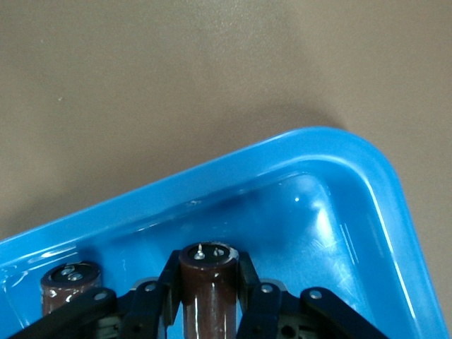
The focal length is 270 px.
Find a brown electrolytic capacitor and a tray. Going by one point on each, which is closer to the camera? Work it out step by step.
Brown electrolytic capacitor: at (206, 297), depth ~ 13.4 cm
Tray: at (353, 145), depth ~ 10.9 cm
Depths: 10.9 < 13.4
Closer: tray
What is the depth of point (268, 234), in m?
0.151
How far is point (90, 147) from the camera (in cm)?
15.8
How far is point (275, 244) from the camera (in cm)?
15.1
